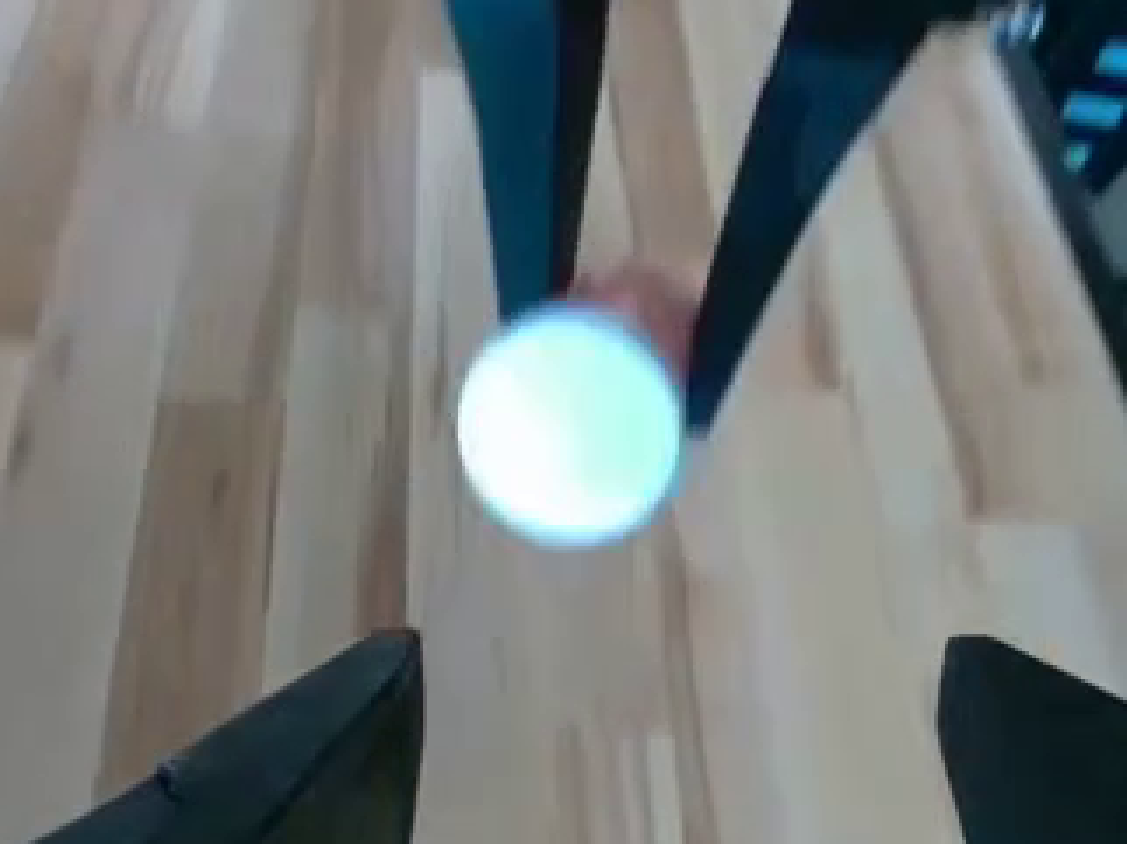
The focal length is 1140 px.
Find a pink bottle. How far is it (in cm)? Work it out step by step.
Position in the image: (575, 425)
Edges: (463, 395), (680, 412)
Span in the image = sqrt((680 - 463)^2 + (412 - 395)^2) = 218 px
Real span: about 2.6 cm
Depth = focal length * real span / span in the image = 1140 * 2.6 / 218 = 13.6 cm
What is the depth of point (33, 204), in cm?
42.9
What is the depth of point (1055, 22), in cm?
75.2
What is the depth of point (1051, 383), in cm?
50.5
